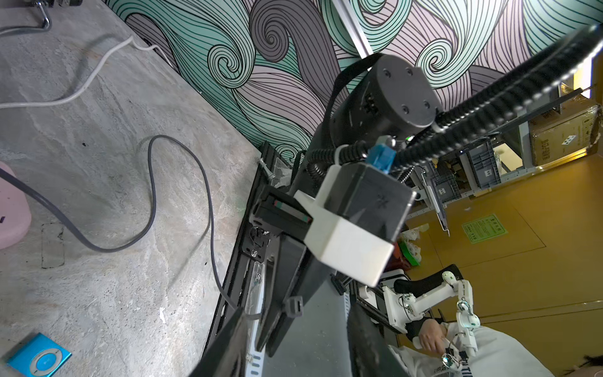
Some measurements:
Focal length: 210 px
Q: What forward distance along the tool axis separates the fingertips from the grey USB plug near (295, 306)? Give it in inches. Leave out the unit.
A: 1.5
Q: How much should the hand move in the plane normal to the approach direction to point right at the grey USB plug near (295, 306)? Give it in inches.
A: 0.1 to the left / 1.9 down
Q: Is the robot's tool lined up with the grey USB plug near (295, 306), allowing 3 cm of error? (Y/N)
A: N.
